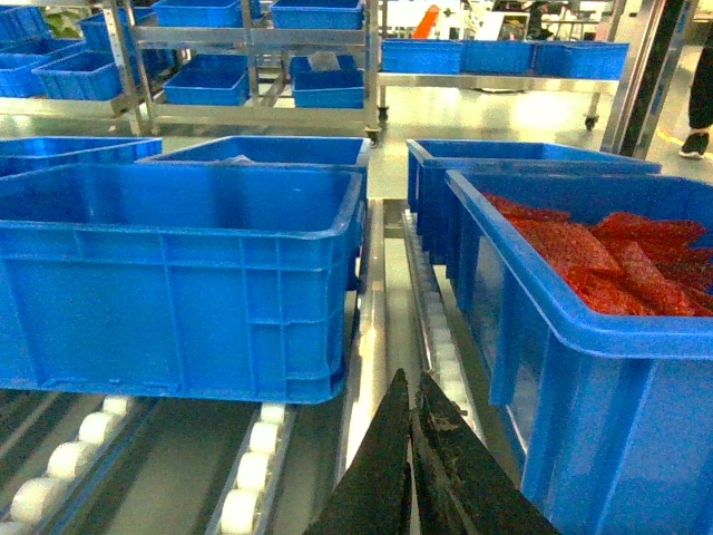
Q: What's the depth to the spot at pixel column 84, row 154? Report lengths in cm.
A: The distance between the lens and the spot at pixel column 84, row 154 is 82.1 cm.
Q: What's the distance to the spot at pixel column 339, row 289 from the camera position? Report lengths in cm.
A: From where the picture was taken, the spot at pixel column 339, row 289 is about 39.3 cm away.
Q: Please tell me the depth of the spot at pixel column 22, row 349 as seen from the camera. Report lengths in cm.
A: From the viewpoint of this photo, the spot at pixel column 22, row 349 is 39.6 cm away.
